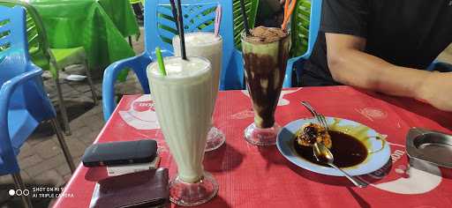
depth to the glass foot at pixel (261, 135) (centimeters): 88.5
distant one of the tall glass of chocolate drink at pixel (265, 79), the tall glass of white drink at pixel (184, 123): tall glass of chocolate drink
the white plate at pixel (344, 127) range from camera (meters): 0.877
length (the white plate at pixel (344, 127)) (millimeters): 185
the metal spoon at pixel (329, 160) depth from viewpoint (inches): 30.7
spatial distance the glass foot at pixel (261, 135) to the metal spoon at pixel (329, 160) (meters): 0.147
